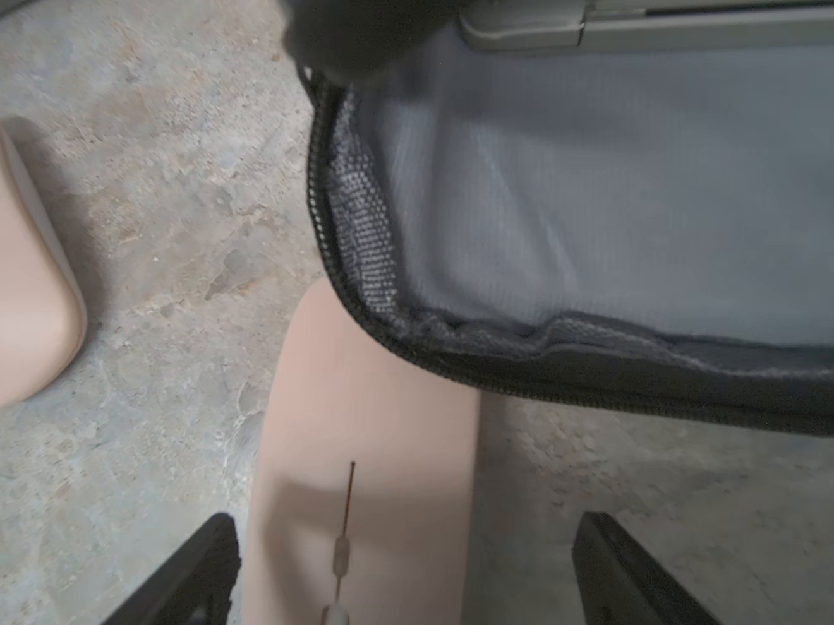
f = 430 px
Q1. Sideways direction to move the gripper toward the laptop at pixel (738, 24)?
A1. right

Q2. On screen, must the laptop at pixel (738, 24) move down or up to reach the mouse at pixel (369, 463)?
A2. down

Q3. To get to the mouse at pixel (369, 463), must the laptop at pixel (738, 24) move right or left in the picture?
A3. left

